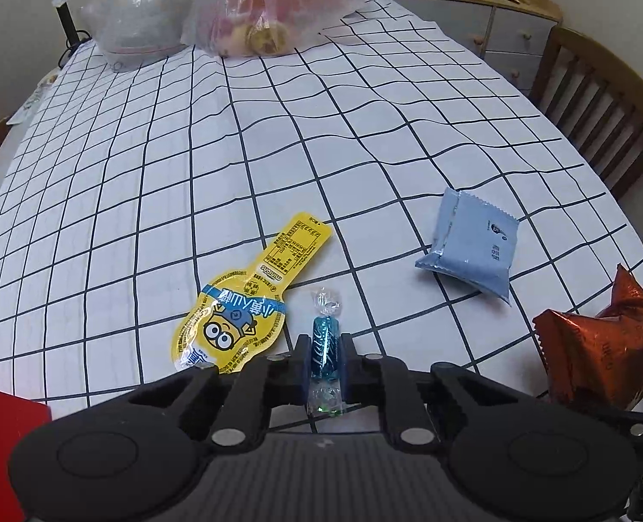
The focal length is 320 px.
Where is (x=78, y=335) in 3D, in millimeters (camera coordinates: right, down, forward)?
(-172, 52, 175)

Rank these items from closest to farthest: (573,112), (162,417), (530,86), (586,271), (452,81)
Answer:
1. (162,417)
2. (586,271)
3. (452,81)
4. (573,112)
5. (530,86)

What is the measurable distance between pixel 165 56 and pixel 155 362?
443 millimetres

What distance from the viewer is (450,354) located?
0.164 m

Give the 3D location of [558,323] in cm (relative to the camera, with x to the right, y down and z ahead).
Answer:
(9.8, 2.6, 10.5)

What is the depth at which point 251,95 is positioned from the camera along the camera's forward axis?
28.7 cm

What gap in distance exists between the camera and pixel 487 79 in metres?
0.306

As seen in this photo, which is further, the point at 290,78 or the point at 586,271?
the point at 290,78

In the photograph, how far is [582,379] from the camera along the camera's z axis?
98 mm

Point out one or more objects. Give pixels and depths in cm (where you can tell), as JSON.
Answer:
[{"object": "small blue wrapped candy", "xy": [325, 349], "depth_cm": 14.1}, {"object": "wooden chair", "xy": [603, 121]}, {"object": "light blue snack pack", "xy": [471, 248], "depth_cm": 17.2}]

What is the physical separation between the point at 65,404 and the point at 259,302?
161 mm

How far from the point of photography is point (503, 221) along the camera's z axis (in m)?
0.197

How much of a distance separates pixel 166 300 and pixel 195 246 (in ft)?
0.137

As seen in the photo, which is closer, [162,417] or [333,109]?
[162,417]

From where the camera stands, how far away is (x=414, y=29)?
1.236 feet

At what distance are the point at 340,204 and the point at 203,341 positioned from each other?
0.124 meters

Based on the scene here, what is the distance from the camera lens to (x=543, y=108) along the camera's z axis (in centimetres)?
73.4

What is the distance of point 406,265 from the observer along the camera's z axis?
191mm
